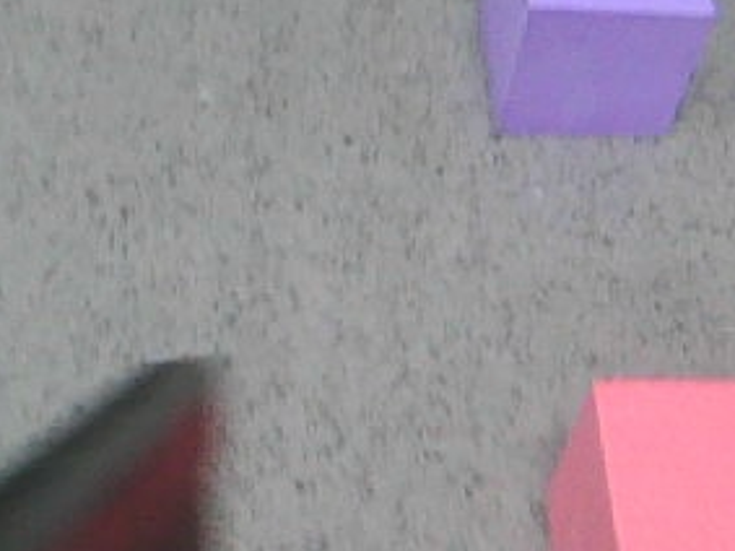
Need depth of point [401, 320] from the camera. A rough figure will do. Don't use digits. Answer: Thirty-eight centimetres.
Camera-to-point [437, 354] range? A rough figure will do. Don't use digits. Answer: Thirty-eight centimetres.
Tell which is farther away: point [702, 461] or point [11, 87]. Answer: Point [11, 87].
